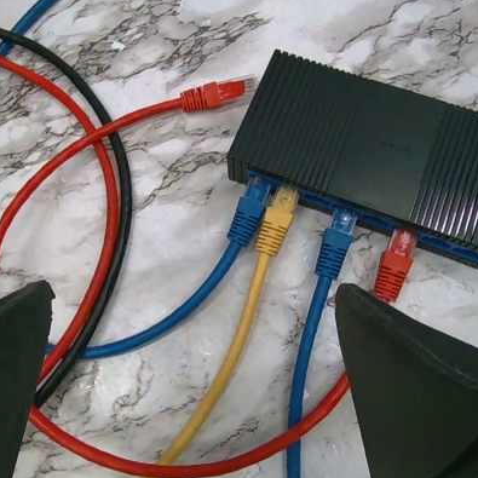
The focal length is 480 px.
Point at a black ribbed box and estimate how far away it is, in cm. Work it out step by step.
Pixel: (441, 168)
Edge pixels: (370, 225), (410, 92)
Span in the image = sqrt((410 - 370)^2 + (225 - 92)^2) = 139 px
Actual span: about 6.7 cm
Distance = focal length * actual span / span in the image = 480 * 6.7 / 139 = 23.1 cm
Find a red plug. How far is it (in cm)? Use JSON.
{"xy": [397, 258], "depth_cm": 21.7}
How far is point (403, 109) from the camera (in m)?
0.226
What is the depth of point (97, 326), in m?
0.240
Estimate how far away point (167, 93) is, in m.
0.274
